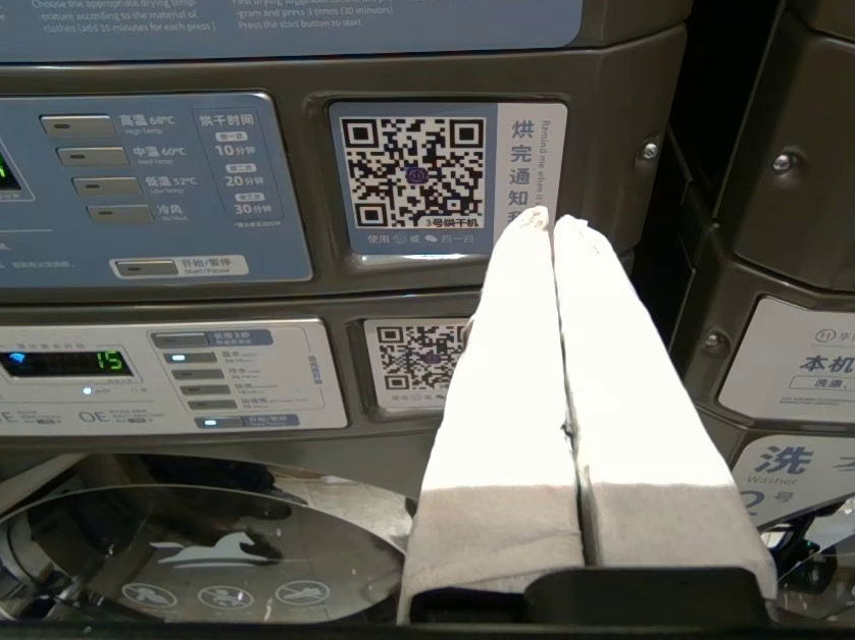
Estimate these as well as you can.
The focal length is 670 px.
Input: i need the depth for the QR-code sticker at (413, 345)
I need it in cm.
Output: Around 38.5 centimetres.
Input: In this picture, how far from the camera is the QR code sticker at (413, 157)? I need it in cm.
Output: Around 29.4 centimetres.
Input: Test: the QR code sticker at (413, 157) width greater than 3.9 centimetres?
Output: Yes.
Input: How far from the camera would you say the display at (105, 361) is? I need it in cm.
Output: Around 37.6 centimetres.
